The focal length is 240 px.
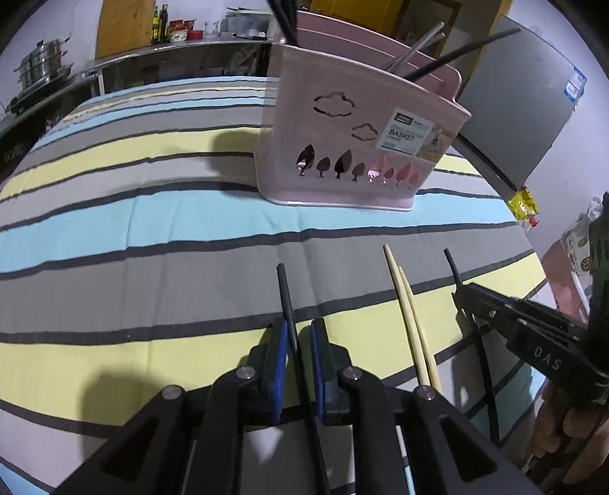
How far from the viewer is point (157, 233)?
0.435 feet

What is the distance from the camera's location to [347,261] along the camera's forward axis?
15.6 centimetres

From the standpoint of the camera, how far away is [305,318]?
12.6 cm

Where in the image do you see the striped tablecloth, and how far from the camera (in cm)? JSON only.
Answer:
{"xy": [143, 213], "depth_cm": 13.8}

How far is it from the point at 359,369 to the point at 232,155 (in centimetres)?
19.0

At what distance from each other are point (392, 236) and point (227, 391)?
0.16m

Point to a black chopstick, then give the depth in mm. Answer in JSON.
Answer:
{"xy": [286, 303], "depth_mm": 128}

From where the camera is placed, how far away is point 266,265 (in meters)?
0.14

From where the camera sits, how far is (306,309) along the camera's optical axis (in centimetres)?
12.9

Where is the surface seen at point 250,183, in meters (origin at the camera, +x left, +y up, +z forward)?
(0.041, 0.050, 0.178)

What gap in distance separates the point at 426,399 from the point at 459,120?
17.9cm

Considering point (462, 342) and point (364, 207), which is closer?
point (462, 342)

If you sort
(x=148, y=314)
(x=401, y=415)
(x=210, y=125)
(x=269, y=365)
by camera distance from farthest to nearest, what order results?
(x=210, y=125), (x=148, y=314), (x=269, y=365), (x=401, y=415)

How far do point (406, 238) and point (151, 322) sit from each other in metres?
0.19

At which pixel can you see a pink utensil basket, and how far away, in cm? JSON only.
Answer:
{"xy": [351, 150], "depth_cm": 15.1}

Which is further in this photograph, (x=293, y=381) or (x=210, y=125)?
(x=210, y=125)

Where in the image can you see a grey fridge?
[516,111]

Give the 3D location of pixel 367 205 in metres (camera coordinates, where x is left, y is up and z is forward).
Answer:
(-0.052, 0.034, 0.193)

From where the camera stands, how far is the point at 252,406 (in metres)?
0.06

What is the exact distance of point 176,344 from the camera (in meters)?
0.10

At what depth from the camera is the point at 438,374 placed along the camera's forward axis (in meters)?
0.12
